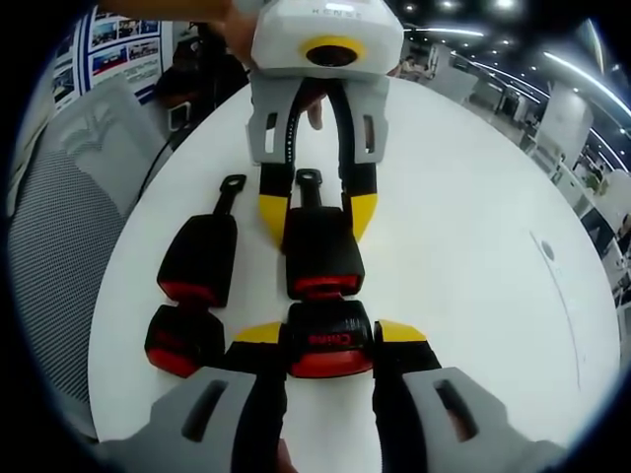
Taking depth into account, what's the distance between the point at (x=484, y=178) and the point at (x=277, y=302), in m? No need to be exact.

0.37 metres

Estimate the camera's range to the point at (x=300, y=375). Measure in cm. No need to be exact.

9 centimetres

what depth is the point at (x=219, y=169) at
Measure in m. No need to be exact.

0.24 metres

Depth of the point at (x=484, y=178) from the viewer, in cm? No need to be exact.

27 centimetres

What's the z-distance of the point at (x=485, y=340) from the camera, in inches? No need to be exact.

5 inches

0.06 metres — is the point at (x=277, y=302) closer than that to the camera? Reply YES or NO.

NO

